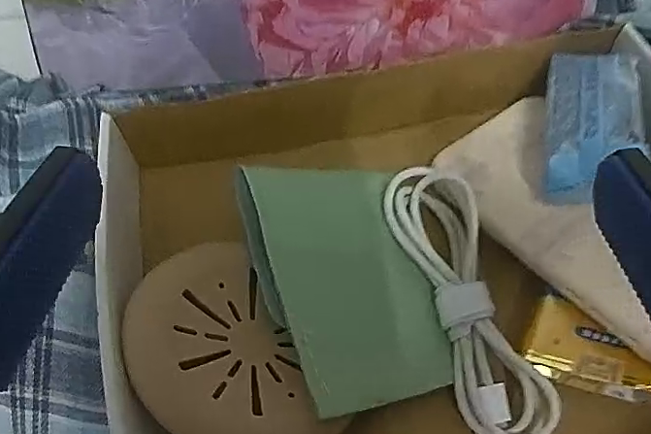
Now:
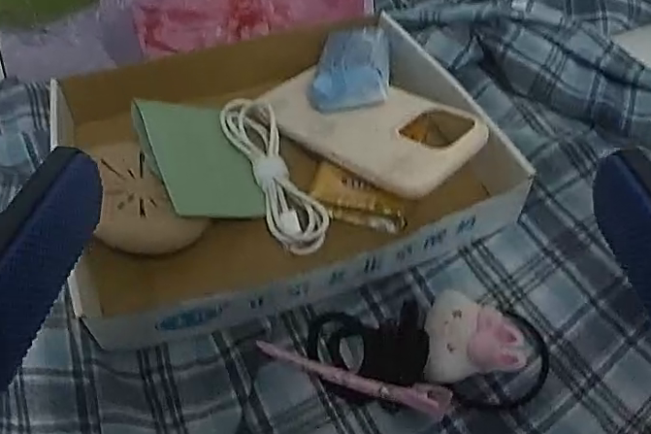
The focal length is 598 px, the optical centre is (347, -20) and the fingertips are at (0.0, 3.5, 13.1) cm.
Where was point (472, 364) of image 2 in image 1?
out of view
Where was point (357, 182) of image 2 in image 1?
[602, 337]
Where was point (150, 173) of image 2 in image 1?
[266, 311]
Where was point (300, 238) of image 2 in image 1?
[509, 430]
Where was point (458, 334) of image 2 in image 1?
out of view
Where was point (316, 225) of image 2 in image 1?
[537, 411]
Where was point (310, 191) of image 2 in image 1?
[526, 344]
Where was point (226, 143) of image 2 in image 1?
[393, 248]
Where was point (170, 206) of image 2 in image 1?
[299, 380]
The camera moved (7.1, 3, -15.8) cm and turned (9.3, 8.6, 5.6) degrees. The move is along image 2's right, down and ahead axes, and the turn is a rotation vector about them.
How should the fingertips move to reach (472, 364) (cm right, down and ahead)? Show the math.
Same point in image 1: out of view, so can't triangulate
Depth ~ 21.5 cm
Right of the camera ~ 5.4 cm
Down from the camera ~ 16.6 cm
From the fingertips = (right, down, depth) - fingertips = (5.4, 16.6, 21.5) - (0.0, 3.5, 13.1) = (5.4, 13.1, 8.4) cm
Would closing now pinch that exact spot? no
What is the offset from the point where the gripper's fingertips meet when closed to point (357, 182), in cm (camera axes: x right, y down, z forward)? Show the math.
Same point in image 1: (602, 337)
Lens distortion: too large to triangulate
Depth ~ 31.7 cm
Right of the camera ~ 0.5 cm
Down from the camera ~ 11.2 cm
From the fingertips = (right, down, depth) - fingertips = (0.5, 11.2, 31.7) - (0.0, 3.5, 13.1) = (0.5, 7.7, 18.6) cm
Would closing now pinch that exact spot? no
